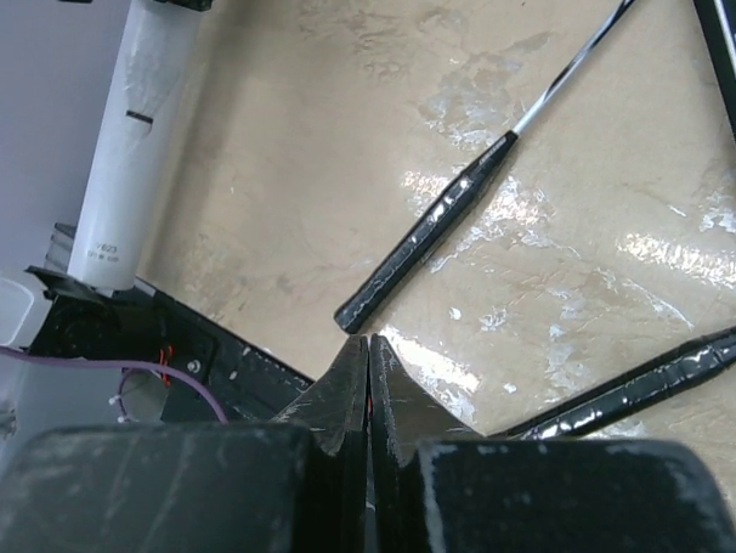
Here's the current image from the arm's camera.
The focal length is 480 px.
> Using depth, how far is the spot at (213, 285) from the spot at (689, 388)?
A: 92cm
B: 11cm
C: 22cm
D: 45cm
D
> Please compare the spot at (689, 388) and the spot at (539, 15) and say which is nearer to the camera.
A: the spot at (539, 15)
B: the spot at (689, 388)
B
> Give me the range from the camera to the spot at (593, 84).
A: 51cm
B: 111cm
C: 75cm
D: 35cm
D
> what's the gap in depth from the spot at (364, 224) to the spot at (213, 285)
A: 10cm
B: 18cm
A
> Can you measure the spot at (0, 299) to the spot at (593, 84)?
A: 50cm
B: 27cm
A
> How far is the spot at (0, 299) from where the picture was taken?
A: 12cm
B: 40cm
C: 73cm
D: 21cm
B
